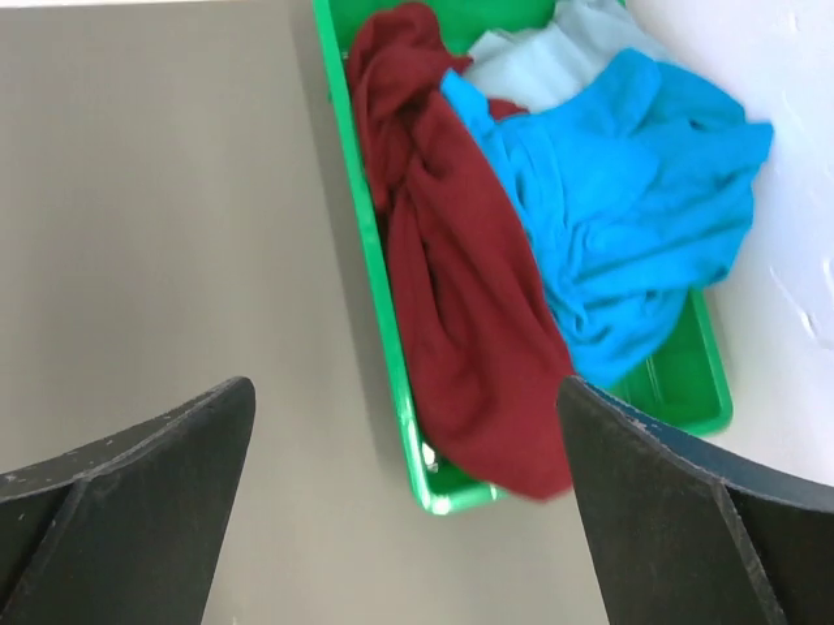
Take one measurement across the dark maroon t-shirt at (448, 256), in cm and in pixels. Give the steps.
Actual size ≈ 9.2 cm
Edges: (387, 270), (528, 240)
Size in pixels = √((528 - 387)² + (270 - 240)²) = 144 px
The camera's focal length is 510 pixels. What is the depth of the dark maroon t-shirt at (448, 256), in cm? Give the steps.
Distance = focal length × actual size / size in pixels = 510 × 9.2 / 144 = 32.6 cm
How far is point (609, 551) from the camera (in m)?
0.111
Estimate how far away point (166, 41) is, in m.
0.384
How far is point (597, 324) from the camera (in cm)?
32.7
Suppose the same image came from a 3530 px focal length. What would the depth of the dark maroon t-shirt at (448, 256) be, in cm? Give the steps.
Distance = focal length × actual size / size in pixels = 3530 × 9.2 / 144 = 225.5 cm
